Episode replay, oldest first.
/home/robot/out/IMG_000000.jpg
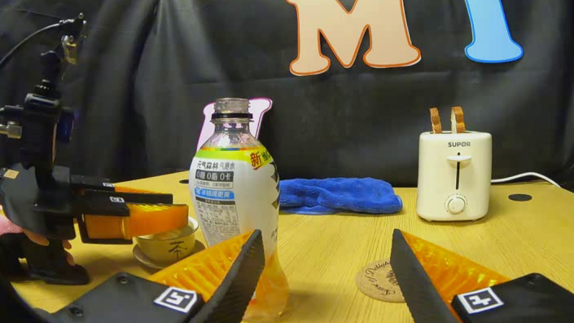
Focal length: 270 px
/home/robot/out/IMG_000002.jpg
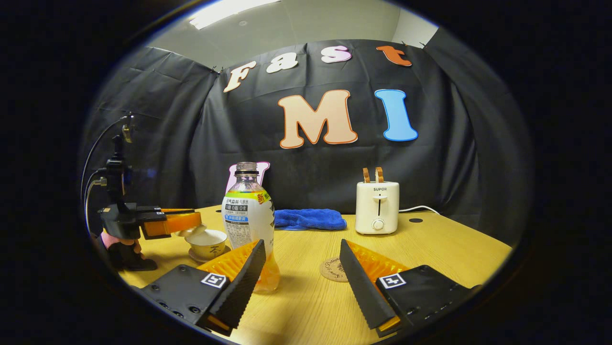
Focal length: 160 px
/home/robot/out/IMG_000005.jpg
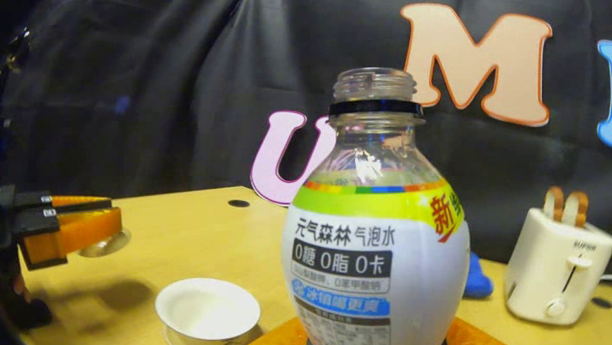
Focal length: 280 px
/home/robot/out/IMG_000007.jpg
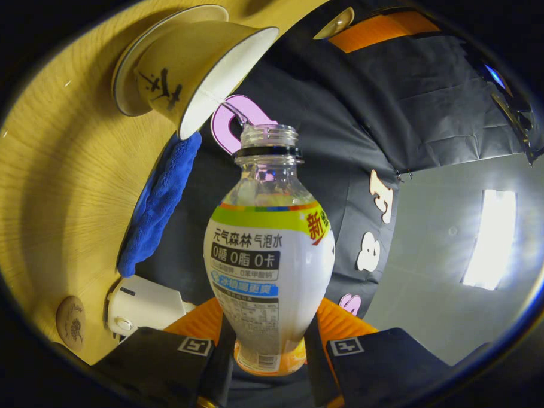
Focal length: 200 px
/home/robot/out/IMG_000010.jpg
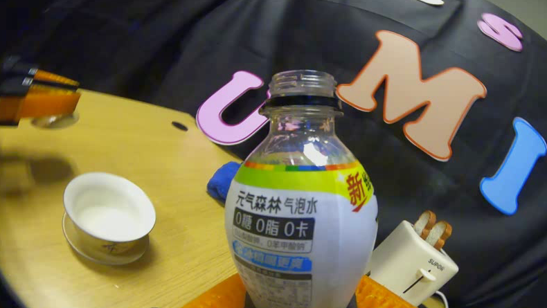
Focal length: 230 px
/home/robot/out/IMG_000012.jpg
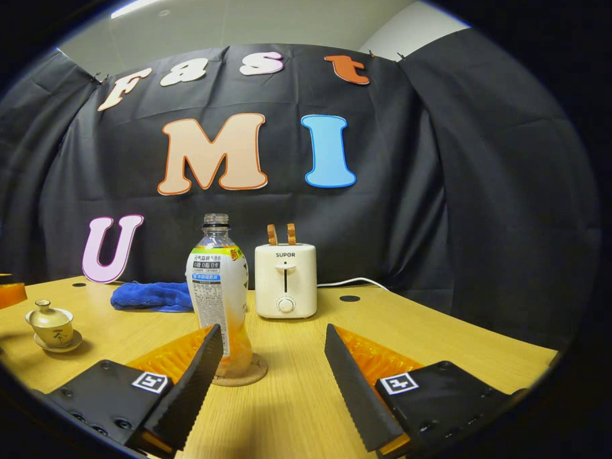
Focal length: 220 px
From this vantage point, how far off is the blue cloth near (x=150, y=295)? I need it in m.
About 0.377m

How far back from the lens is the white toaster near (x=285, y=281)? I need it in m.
About 0.396m

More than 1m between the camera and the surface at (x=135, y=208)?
Nope

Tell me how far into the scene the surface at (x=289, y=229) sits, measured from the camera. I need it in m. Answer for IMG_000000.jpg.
About 0.427m

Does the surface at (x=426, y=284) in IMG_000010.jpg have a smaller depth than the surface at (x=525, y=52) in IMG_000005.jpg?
Yep

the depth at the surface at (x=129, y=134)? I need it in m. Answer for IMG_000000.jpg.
About 1.161m

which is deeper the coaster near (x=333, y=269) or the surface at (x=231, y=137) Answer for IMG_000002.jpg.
The surface at (x=231, y=137)

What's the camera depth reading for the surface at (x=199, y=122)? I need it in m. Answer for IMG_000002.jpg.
About 1.072m

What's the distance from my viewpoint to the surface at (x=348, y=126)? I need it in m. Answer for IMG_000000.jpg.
About 0.710m

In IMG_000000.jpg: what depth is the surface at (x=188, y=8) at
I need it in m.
About 1.015m

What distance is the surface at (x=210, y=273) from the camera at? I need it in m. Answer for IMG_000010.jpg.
About 0.233m

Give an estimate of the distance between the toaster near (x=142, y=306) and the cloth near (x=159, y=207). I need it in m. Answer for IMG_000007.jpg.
About 0.227m

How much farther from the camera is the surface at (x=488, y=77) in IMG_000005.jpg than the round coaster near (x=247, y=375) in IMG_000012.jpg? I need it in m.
0.315m

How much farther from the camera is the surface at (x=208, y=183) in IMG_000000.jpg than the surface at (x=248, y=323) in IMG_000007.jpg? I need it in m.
0.093m

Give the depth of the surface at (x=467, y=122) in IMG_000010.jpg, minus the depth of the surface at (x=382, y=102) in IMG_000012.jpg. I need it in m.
-0.252m

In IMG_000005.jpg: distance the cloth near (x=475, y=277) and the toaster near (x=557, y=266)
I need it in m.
About 0.153m

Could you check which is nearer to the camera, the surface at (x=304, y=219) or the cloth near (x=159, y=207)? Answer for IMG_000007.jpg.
The surface at (x=304, y=219)

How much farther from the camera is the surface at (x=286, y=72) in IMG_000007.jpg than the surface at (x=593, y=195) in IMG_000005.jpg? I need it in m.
0.508m

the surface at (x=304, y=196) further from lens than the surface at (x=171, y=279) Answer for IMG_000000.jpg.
Yep

